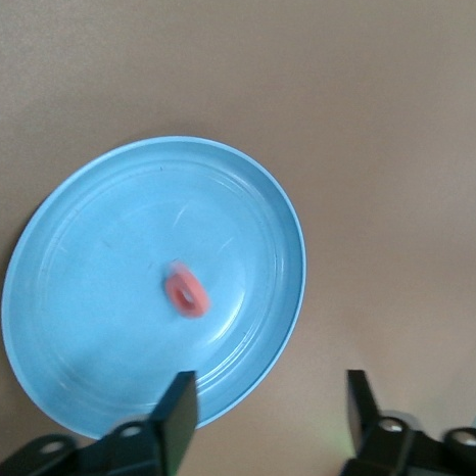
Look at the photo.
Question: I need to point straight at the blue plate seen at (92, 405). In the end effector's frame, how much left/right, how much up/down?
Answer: Go 11.2 cm left and 4.6 cm down.

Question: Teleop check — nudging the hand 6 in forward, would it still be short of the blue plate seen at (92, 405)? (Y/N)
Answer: N

